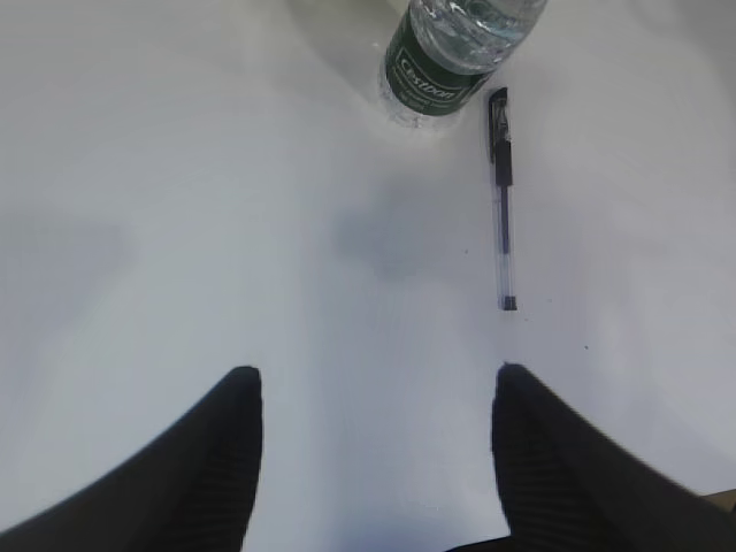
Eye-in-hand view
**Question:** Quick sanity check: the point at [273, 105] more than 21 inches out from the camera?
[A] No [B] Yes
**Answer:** [A] No

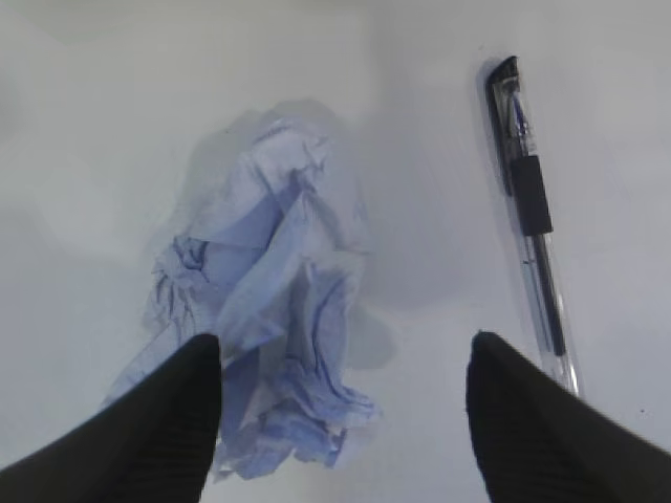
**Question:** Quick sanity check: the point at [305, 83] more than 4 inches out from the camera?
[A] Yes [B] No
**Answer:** [A] Yes

